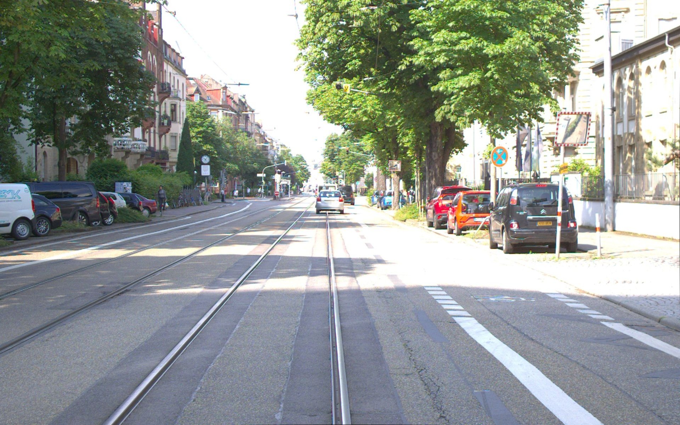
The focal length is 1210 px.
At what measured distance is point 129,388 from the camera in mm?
9043

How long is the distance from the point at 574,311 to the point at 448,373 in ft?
19.5

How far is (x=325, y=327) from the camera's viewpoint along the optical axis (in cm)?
1296

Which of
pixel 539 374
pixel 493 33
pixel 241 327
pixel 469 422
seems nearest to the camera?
pixel 469 422

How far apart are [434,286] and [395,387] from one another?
9.31m

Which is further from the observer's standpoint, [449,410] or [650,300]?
[650,300]

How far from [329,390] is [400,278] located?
11.2m

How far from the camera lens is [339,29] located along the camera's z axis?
164 feet

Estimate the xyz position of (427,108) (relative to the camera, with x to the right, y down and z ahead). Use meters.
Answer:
(4.12, -4.53, 55.61)

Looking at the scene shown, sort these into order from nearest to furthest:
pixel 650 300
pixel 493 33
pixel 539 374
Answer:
1. pixel 539 374
2. pixel 650 300
3. pixel 493 33

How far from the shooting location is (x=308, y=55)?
58.2 m

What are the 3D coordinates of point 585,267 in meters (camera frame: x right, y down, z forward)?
(4.83, 1.14, 23.60)

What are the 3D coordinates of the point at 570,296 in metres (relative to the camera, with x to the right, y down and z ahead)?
(3.40, 1.28, 17.73)

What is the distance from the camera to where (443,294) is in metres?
17.4

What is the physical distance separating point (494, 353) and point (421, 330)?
192cm

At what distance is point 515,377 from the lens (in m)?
9.73

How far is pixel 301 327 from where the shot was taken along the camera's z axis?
1292cm

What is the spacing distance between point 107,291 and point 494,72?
21.7 m

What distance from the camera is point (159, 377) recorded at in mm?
9731

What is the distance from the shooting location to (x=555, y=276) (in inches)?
846

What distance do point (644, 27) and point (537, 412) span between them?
70.5m

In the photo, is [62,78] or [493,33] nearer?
[493,33]

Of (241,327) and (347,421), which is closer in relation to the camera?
(347,421)
